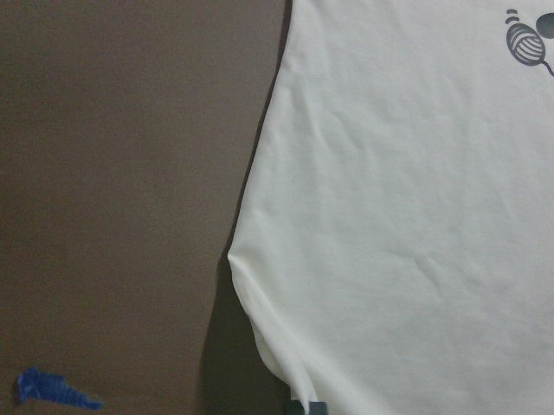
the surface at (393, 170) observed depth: 8.7 in.
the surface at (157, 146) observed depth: 7.6 in.
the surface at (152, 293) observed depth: 7.0 in.
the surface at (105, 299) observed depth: 6.8 in.
